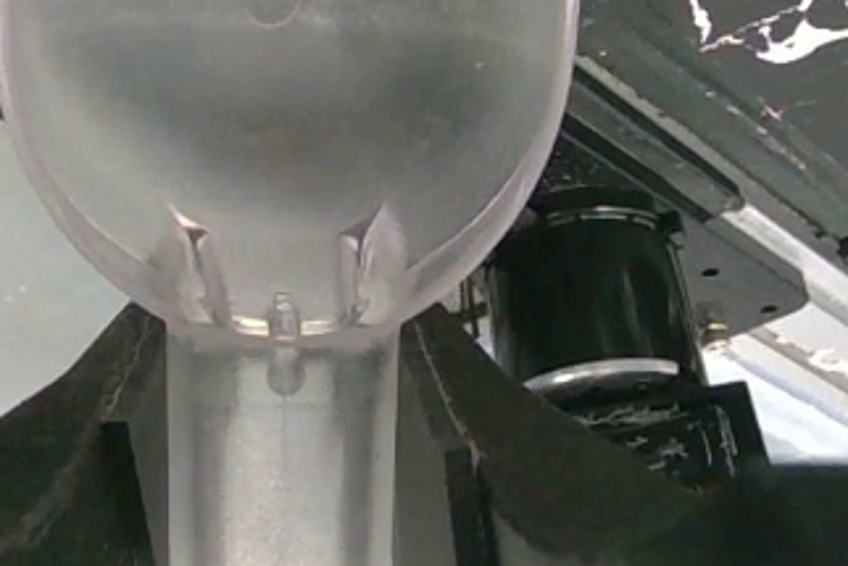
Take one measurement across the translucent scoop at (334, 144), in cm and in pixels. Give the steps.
Real span ≈ 5.5 cm
Edges: (22, 144), (546, 144)
Span in the image = 546 - 22 = 524 px
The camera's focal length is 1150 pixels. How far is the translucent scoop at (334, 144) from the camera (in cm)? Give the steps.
Distance = focal length · real span / span in the image = 1150 · 5.5 / 524 = 12.1 cm
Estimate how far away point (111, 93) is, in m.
0.115
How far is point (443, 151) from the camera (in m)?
0.118
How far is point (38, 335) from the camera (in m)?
0.438
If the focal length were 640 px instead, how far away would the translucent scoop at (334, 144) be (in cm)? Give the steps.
Distance = focal length · real span / span in the image = 640 · 5.5 / 524 = 6.7 cm
